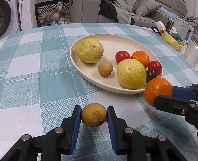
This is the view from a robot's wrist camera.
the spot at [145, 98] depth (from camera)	13.9 centimetres
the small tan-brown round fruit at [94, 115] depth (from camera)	10.7 centimetres
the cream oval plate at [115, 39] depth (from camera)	28.9 centimetres
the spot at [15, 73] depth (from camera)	17.8 centimetres
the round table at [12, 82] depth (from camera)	16.2 centimetres
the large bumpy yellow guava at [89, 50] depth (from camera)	18.8 centimetres
